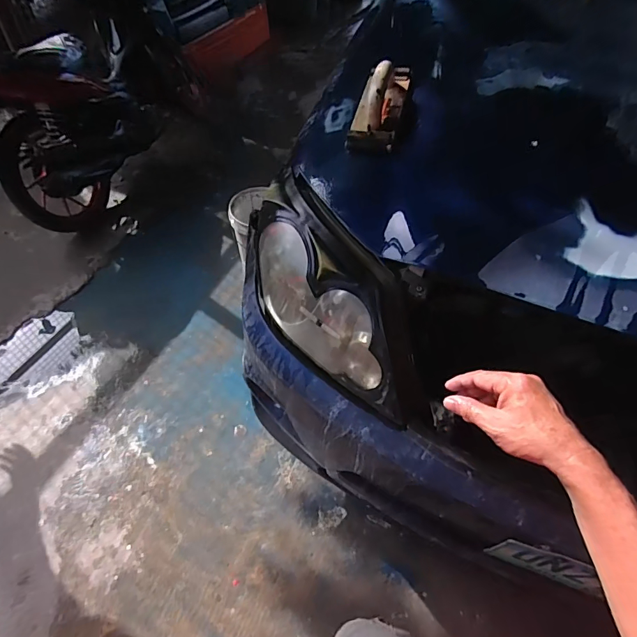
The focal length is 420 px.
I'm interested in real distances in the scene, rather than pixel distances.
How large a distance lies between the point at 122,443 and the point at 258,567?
2.350ft

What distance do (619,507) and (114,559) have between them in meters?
1.523

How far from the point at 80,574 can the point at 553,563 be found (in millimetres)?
1395

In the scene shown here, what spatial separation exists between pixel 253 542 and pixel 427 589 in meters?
0.596

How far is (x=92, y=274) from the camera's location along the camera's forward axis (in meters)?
2.332

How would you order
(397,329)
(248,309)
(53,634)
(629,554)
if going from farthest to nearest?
(53,634) → (248,309) → (397,329) → (629,554)

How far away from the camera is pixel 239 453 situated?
161.9cm

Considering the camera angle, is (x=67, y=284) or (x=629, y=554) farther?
(x=67, y=284)

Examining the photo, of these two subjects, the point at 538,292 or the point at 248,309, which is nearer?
the point at 538,292

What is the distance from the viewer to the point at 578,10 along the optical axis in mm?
1054

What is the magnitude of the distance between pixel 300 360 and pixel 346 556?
939mm

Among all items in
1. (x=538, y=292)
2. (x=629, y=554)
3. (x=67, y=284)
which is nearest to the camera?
(x=629, y=554)

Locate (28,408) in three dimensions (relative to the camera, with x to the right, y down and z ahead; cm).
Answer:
(-123.2, 38.1, 176.4)

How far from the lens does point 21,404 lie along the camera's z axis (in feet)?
5.819

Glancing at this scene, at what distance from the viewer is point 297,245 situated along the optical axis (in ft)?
2.742

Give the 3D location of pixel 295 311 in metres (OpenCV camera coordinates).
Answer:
(-0.044, -0.014, 0.797)

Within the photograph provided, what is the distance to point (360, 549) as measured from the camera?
1427mm

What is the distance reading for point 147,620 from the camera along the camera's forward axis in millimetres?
1279

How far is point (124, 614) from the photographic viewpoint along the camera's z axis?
1286mm

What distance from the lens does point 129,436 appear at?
1.666m

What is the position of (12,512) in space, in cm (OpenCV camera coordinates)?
(-108.3, 68.8, 146.9)

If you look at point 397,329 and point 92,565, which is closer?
point 397,329

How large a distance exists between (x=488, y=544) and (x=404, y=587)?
0.749m
